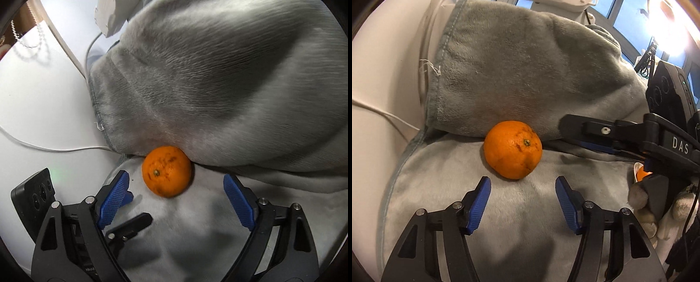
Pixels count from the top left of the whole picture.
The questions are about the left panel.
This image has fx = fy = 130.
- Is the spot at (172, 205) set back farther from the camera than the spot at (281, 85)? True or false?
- True.
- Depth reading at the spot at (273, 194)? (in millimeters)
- The depth is 120 mm.
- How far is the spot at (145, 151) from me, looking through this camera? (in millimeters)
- The spot at (145, 151) sits about 225 mm away.
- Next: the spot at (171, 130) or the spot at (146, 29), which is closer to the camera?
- The spot at (146, 29) is nearer.
